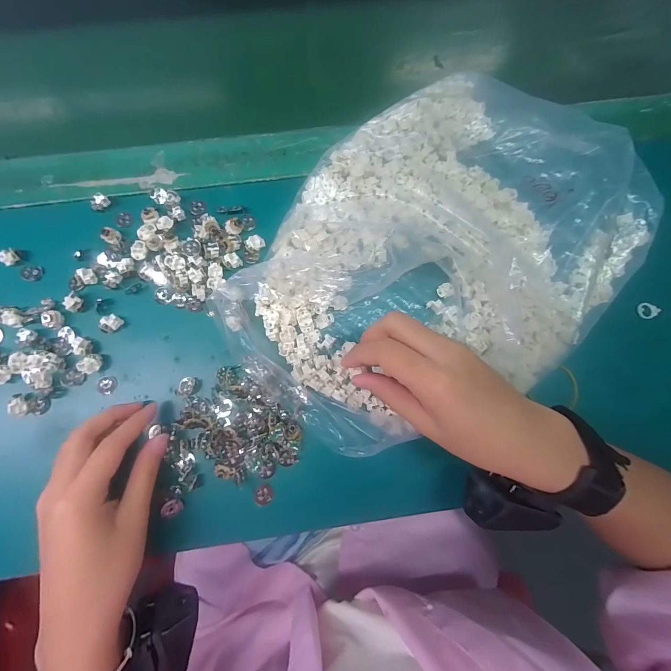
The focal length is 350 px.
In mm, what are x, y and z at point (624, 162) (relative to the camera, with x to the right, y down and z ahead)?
(224, -137, 282)

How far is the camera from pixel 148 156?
1.028 ft

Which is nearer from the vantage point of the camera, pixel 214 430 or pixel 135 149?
pixel 214 430

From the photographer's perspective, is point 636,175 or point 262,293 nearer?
point 262,293

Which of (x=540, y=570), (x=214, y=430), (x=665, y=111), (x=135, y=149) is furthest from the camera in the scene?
(x=540, y=570)

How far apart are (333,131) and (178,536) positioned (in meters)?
0.38

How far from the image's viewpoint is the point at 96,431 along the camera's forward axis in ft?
0.83

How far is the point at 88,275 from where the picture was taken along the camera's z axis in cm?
28.8

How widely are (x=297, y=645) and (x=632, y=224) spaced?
42.0 centimetres

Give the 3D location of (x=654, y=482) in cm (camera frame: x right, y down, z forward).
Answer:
(23.3, 10.6, 28.9)

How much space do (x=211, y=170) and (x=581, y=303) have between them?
0.35 metres

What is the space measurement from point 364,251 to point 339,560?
1.001ft

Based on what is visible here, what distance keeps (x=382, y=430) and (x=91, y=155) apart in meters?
0.37

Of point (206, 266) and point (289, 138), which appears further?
point (289, 138)

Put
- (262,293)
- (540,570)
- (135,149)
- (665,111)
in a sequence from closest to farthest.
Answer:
(262,293) → (135,149) → (665,111) → (540,570)

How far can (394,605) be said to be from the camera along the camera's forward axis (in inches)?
10.40

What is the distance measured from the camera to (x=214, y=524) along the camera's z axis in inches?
11.15

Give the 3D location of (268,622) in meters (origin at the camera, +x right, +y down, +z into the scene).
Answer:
(-0.067, 0.270, 0.359)

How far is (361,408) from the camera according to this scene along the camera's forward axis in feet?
0.98

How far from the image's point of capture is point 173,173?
1.029 feet

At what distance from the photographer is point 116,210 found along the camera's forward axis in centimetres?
30.7

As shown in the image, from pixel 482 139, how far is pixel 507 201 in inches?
2.72

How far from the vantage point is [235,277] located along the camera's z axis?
30.0 cm
